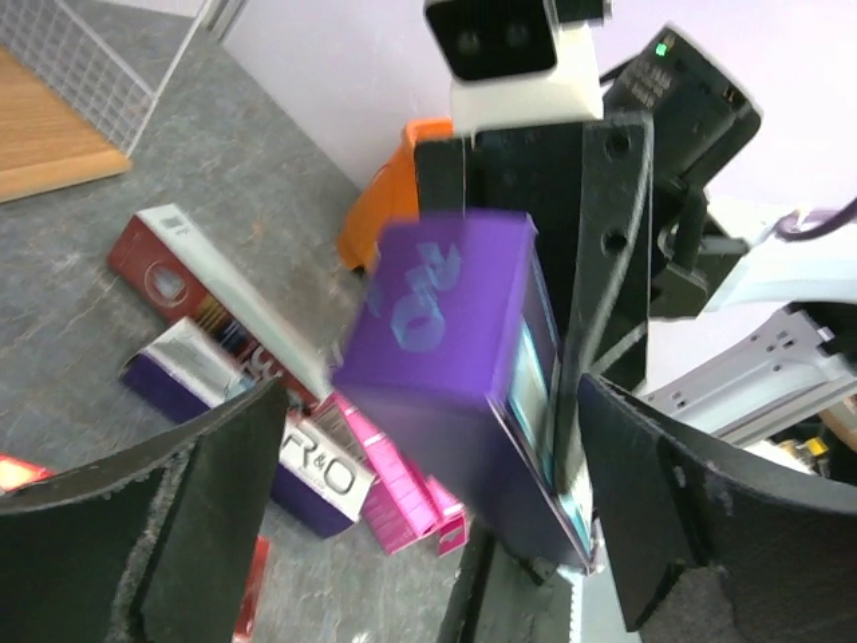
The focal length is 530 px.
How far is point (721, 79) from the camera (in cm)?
22.4
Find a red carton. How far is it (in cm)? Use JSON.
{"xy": [162, 253], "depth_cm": 38.2}
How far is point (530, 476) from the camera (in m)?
0.132
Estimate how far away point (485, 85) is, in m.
0.202
